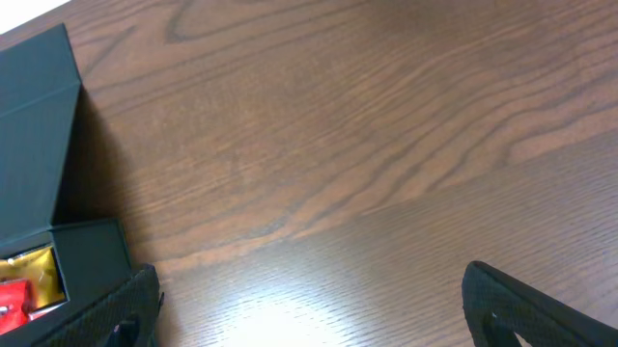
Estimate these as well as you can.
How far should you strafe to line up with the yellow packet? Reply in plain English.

The horizontal offset in the image from the tool tip to the yellow packet is 11.8 inches to the left.

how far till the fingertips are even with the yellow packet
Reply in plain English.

The fingertips would come level with the yellow packet after a forward move of 7.4 inches.

